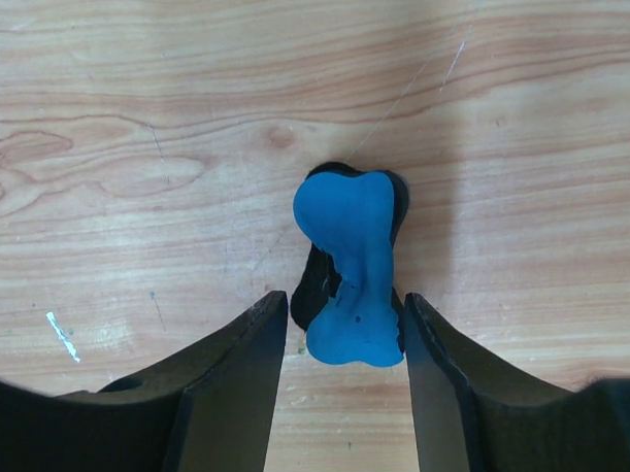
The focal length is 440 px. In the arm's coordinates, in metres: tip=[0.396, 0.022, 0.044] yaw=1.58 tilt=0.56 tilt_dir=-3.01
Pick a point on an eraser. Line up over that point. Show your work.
Eraser: at (347, 237)
Spot straight below the gripper: (346, 297)
Offset right in the image: about 0.000 m
Offset up in the image: about 0.022 m
Image right, in the arm's axes = (cos(yaw), sin(yaw)) = (cos(1.58), sin(1.58)) = (-0.009, 1.000)
Image up, in the arm's axes = (-sin(yaw), cos(yaw)) = (-1.000, -0.009)
Move = offset right * image right + offset up * image up = 0.000 * (-0.009, 1.000) + 0.022 * (-1.000, -0.009) = (-0.022, 0.000) m
Goal = tip + move = (0.396, 0.022) + (-0.022, 0.000) = (0.374, 0.022) m
Distance to move = sqrt((-0.022)^2 + 0.000^2) = 0.022 m
Lined up before moving (within 0.02 m)? 0.022 >= 0.02, so no
